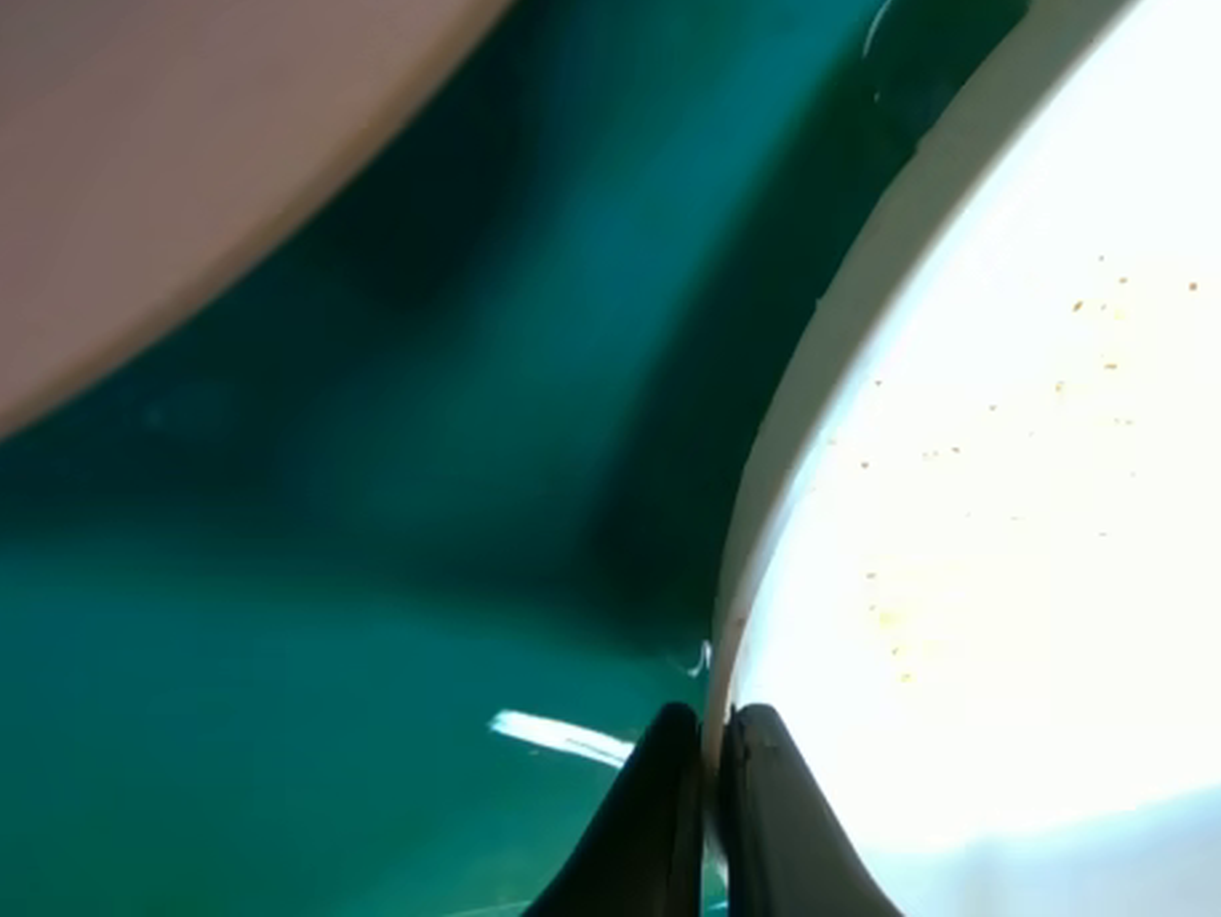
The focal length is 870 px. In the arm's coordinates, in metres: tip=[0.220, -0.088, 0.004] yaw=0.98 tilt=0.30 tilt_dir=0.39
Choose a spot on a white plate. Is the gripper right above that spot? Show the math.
White plate: at (1174, 358)
Where the gripper would land: (683, 674)
Offset right in the image ≈ 0.054 m
Offset up in the image ≈ 0.038 m
Image right, in the arm's axes = (cos(yaw), sin(yaw)) = (cos(0.98), sin(0.98)) = (0.557, 0.830)
Image up, in the arm's axes = (-sin(yaw), cos(yaw)) = (-0.830, 0.557)
Move = offset right × image right + offset up × image up = 0.054 × (0.557, 0.830) + 0.038 × (-0.830, 0.557) = (-0.001, 0.066) m
Target = tip + move = (0.220, -0.088) + (-0.001, 0.066) = (0.219, -0.022) m
Length of the move = √((-0.001)² + 0.066²) = 0.066 m
Lined up (within 0.02 m)? 0.066 ≥ 0.02, so no
